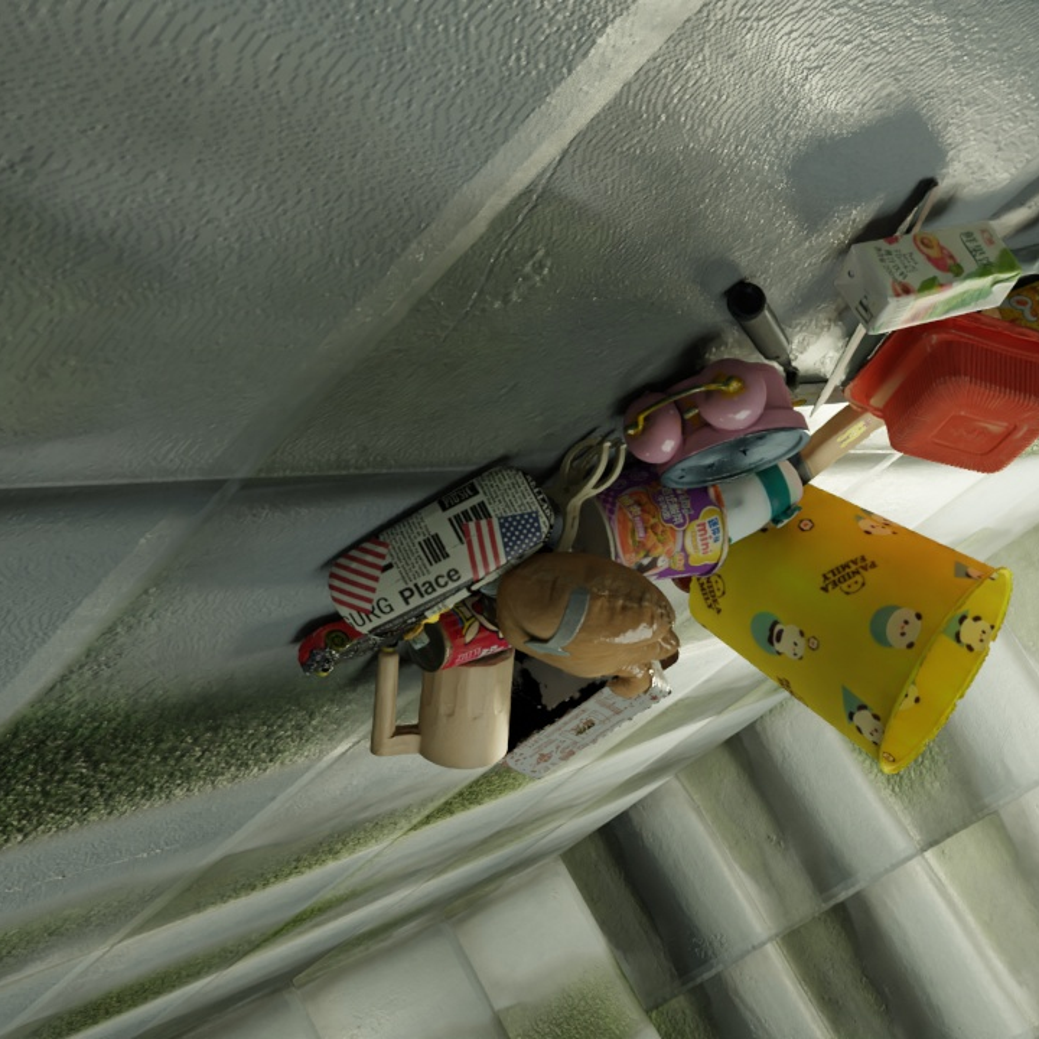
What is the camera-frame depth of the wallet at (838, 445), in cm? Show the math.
Edge pixels: (799, 482), (875, 417)
True span parallel to the image plane ≈ 9.7 cm
Span in the image = √((875 - 799)² + (482 - 417)²) = 100 px
Focal length ≈ 1320 px
Distance from the camera = focal length · true span / span in the image = 1320 · 9.7 / 100 = 128.0 cm
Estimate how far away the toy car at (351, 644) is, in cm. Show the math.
Edge pixels: (304, 673), (380, 637)
True span parallel to the image plane ≈ 6.6 cm
Span in the image = √((380 - 304)² + (673 - 637)²) = 84 px
Distance from the camera = focal length · true span / span in the image = 1320 · 6.6 / 84 = 103.7 cm
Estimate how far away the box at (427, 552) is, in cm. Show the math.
Edge pixels: (337, 613), (546, 495)
True span parallel to the image plane ≈ 16.6 cm
Span in the image = √((546 - 337)² + (613 - 495)²) = 240 px
Distance from the camera = focal length · true span / span in the image = 1320 · 16.6 / 240 = 91.3 cm
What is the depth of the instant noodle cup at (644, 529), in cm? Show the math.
Edge pixels: (575, 540), (732, 540)
True span parallel to the image plane ≈ 12.6 cm
Span in the image = 732 - 575 = 157 px
Distance from the camera = focal length · true span / span in the image = 1320 · 12.6 / 157 = 105.9 cm
